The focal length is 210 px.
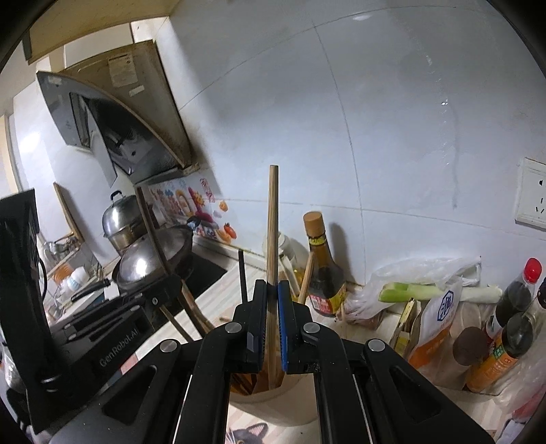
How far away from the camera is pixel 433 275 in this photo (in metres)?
0.25

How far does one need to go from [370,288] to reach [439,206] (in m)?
0.21

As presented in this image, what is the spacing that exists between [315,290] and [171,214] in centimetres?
92.8

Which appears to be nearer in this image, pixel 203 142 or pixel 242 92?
pixel 242 92

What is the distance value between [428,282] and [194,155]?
641 millimetres

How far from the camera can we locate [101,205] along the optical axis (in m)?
0.92

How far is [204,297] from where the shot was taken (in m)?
0.61

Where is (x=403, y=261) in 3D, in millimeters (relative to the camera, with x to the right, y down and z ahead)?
(225, 52, 315)

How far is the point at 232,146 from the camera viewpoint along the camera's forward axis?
0.44m

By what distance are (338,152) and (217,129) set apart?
294mm

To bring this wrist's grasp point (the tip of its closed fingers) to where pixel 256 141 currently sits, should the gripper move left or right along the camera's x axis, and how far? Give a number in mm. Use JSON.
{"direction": "left", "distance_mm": 35}

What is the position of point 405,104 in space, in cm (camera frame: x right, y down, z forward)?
(16.3, -15.6, 18.8)

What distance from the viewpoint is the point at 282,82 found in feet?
0.91

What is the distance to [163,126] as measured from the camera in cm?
46.8

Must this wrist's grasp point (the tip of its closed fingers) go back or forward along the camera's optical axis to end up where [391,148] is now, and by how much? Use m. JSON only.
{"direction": "forward", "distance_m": 0.107}

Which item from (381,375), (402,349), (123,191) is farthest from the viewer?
(123,191)

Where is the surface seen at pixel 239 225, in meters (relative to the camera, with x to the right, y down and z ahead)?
(-0.099, -0.016, 0.617)

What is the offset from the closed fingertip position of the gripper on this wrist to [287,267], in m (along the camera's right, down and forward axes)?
(0.027, 0.035, 0.289)

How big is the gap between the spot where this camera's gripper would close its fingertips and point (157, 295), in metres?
0.09

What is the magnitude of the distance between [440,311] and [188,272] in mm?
664

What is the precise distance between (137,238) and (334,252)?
0.86 metres

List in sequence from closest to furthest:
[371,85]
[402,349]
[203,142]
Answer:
[371,85]
[402,349]
[203,142]

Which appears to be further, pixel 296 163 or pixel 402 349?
pixel 296 163

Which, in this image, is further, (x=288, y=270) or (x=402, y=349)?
(x=288, y=270)

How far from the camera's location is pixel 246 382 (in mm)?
205

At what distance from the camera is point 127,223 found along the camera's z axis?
785 millimetres

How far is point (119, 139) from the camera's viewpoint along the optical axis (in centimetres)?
61.0
